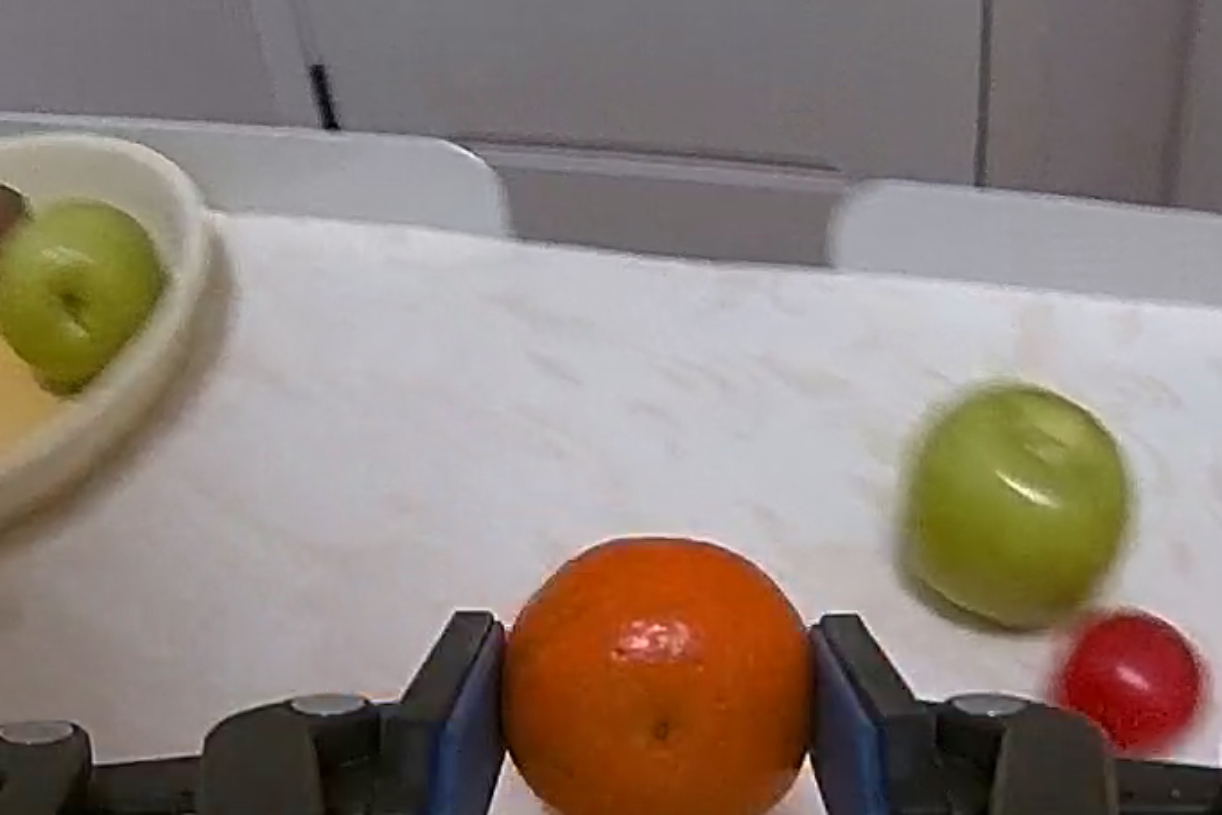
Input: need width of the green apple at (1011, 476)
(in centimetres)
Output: about 4.9 cm
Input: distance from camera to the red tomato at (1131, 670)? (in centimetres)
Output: about 25.4 cm
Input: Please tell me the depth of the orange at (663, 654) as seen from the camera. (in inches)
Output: about 4.9 in
